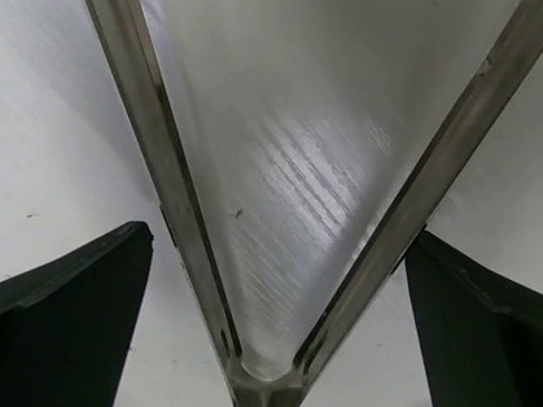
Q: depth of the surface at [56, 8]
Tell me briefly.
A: The surface at [56, 8] appears at a camera distance of 12.2 cm.
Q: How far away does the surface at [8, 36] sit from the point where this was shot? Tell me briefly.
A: Measured from the camera, the surface at [8, 36] is 12.8 cm away.
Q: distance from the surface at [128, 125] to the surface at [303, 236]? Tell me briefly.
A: Between the surface at [128, 125] and the surface at [303, 236], the distance is 6.1 cm.
